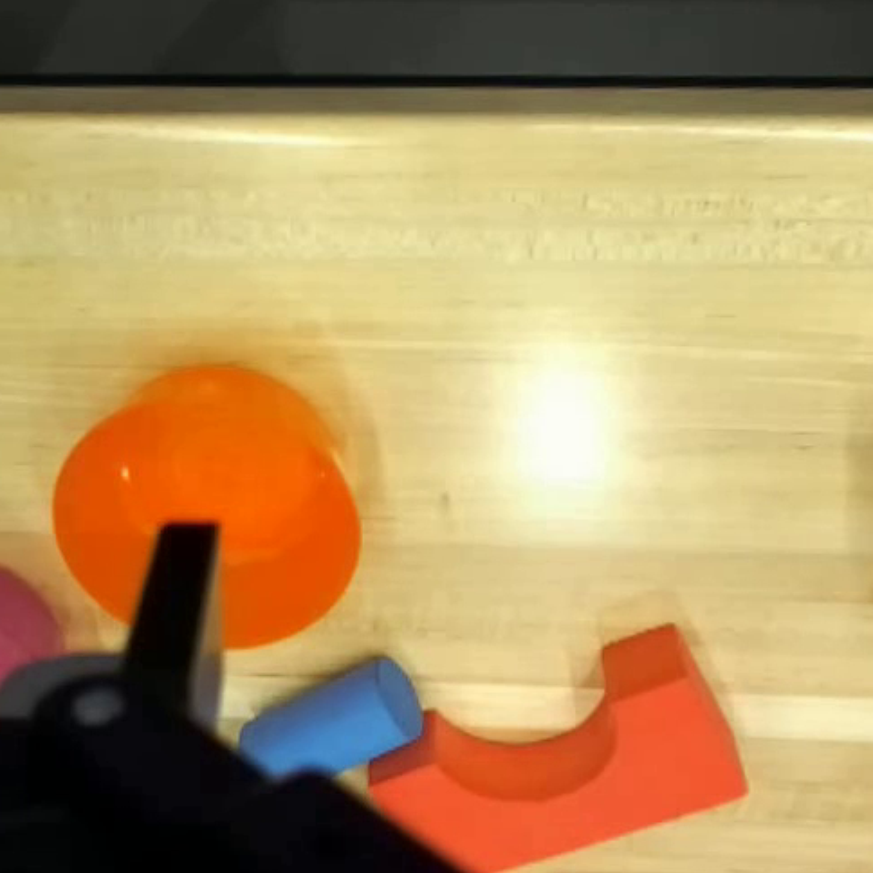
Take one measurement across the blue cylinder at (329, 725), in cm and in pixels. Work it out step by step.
Real size ≈ 3.7 cm
Edge pixels: (313, 688), (348, 767)
Apparent size = √((348 − 313)² + (767 − 688)²) = 86 px
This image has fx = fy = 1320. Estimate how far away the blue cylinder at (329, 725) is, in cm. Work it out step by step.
Distance from the camera = focal length × real size ÷ apparent size = 1320 × 3.7 ÷ 86 = 56.8 cm
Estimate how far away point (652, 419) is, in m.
0.52
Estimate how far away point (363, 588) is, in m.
0.57
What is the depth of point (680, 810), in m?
0.57
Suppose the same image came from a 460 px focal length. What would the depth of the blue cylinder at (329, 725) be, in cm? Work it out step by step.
Distance from the camera = focal length × real size ÷ apparent size = 460 × 3.7 ÷ 86 = 19.8 cm
